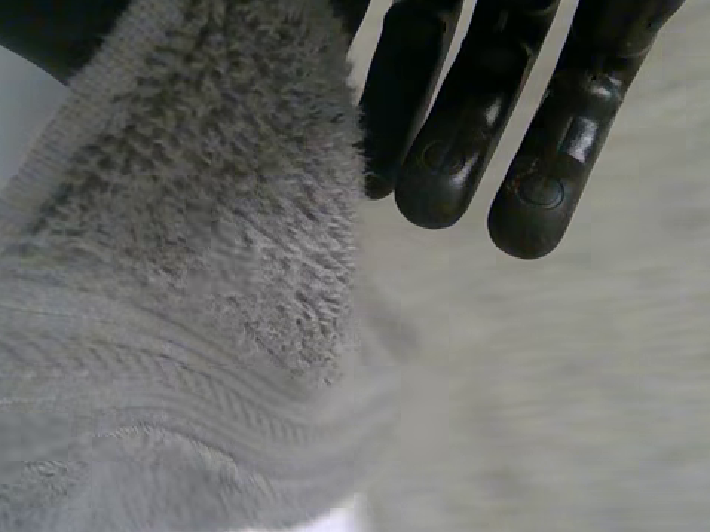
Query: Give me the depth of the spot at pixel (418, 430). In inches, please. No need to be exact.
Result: 24 in
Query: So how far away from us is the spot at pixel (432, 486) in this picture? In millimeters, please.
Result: 596 mm
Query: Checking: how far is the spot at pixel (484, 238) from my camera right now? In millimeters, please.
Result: 593 mm
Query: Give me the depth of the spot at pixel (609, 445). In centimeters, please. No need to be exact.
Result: 54 cm
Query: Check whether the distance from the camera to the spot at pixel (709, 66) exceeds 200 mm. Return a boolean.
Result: true
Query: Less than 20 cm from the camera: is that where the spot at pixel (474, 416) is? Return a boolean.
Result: false
